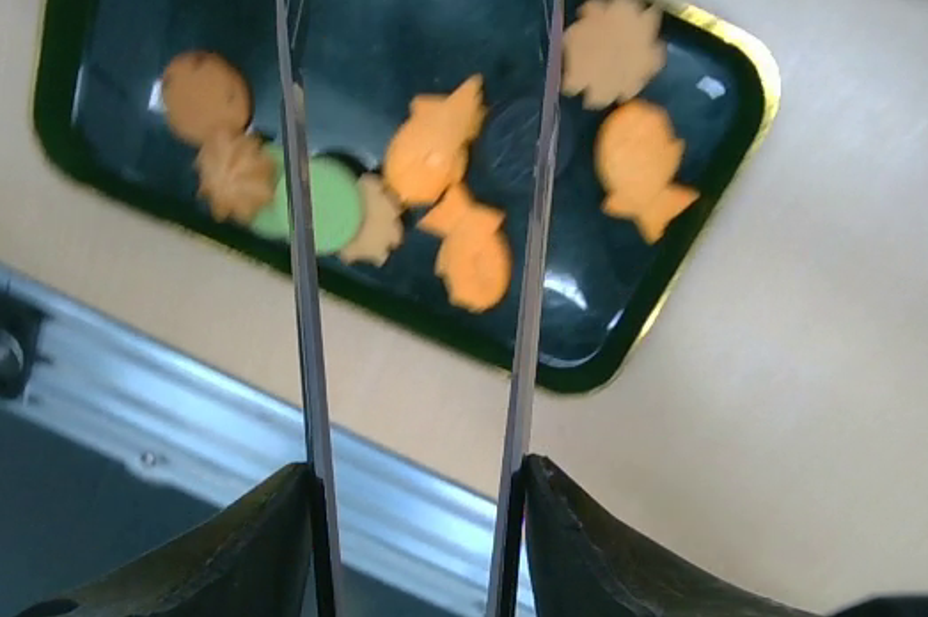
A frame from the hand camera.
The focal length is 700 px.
How far forward along the gripper's pointing direction does the green cookie located at column 339, row 210 sit relative to the gripper's fingertips? (in centimetres)
Answer:
19.5
Is the gap between the fingertips and the dark tray located at column 401, row 25 smaller than 10 cm? Answer yes or no.
Answer:
no
For the green cookie located at column 339, row 210, what's the left/right correction for the gripper? (in centimetres)
Answer:
4.3 left
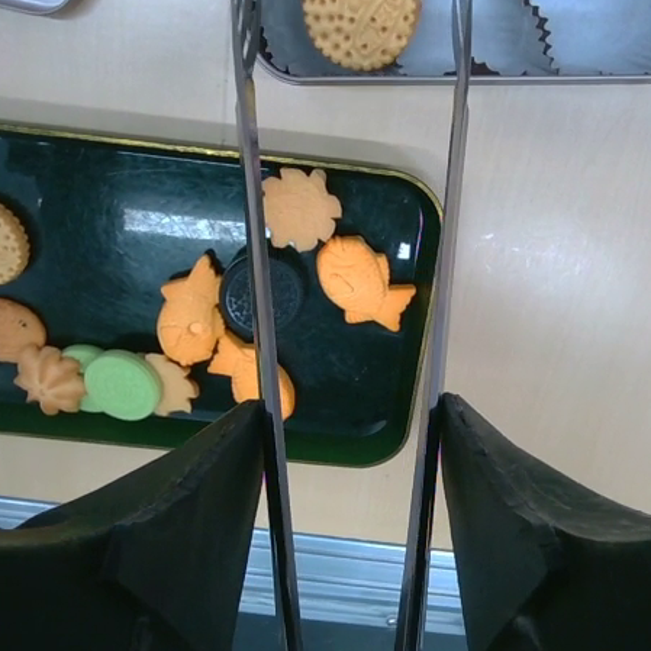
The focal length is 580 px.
How far forward along the gripper's pointing direction does the dark tray located at column 119, row 215 sit relative to the gripper's fingertips? (in centimetres)
Answer:
16.1
Is the gap between the fingertips and the green cookie located at column 123, row 383 smaller than 10 cm? Answer yes or no.
Answer:
no
For the dark tray located at column 119, row 215, what's the left/right correction for the gripper? (in centimetres)
Answer:
12.7 left
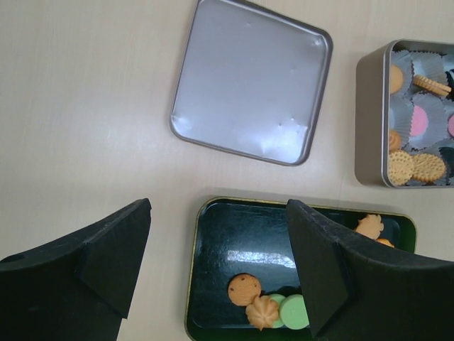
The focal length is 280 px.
How far forward along the gripper's pointing direction does the green cookie located at column 292, row 308 sit relative to the gripper's fingertips? (in centimetres)
Answer:
0.7
Is the gap between the fingertips and the dark tray located at column 242, row 234 smaller than 11 cm? Answer yes or no.
Answer:
no
For the green cookie located at column 292, row 308, what's the left/right correction for the gripper? (in centimetres)
Answer:
8.7 right
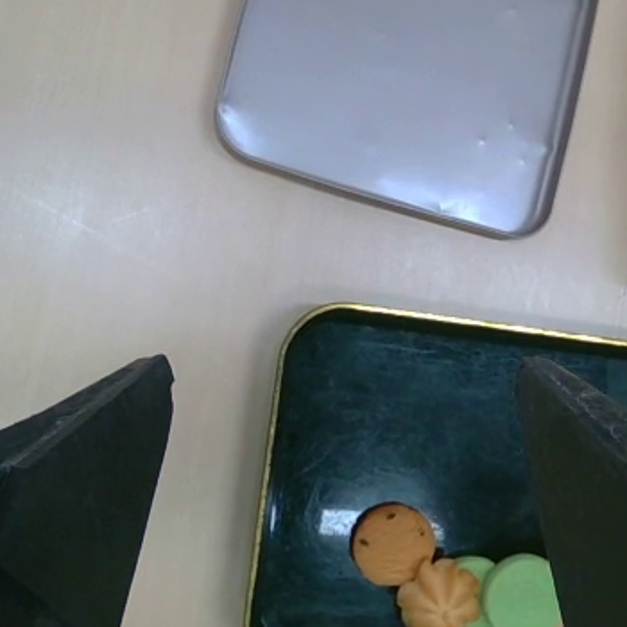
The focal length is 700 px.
How far forward along the gripper's pointing direction does the dark tray located at column 395, row 402 sit relative to the gripper's fingertips? (in centimetres)
Answer:
10.3
Is the gap between the fingertips and the green cookie located at column 518, row 593 smaller than 10 cm? Answer yes or no.
Answer:
no
For the dark tray located at column 395, row 402, what's the left/right correction for the gripper? (in centimetres)
Answer:
1.9 right
